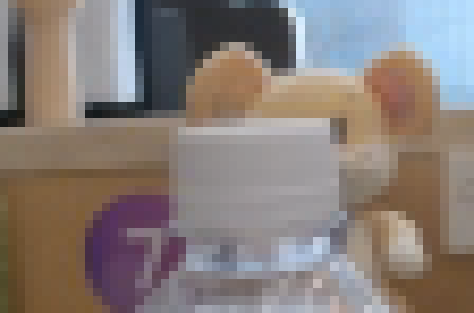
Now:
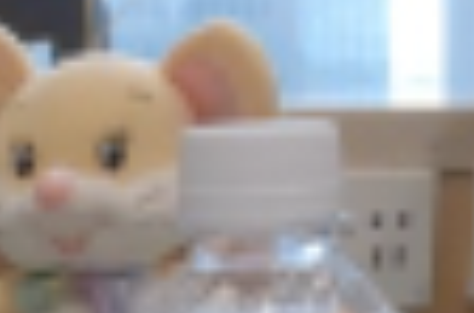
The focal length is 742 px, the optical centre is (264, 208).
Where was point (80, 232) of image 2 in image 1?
hidden
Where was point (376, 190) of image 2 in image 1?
out of view
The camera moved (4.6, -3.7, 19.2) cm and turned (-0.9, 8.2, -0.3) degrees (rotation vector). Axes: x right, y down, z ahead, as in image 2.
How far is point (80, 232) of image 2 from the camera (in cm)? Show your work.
Match in image 1: hidden, so can't triangulate
Depth ≈ 33.9 cm
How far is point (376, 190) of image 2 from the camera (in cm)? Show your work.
Match in image 1: out of view, so can't triangulate
Depth ≈ 45.6 cm
